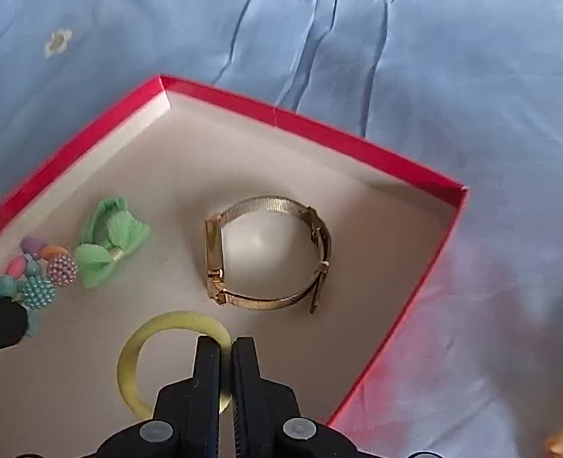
Any idea how far the surface at (6, 309) is from the surface at (435, 90)? Give it in inches. Digits only. -> 10.3
Answer this for the image: the surface at (136, 186) closer to the camera than the surface at (494, 435)? Reply YES or NO. -> NO
For this photo, is the surface at (89, 26) or the surface at (547, 427) closer to the camera? -> surface at (547, 427)
The surface at (89, 26) to the surface at (494, 435), how far? Give it in inches. Digits only. -> 20.9
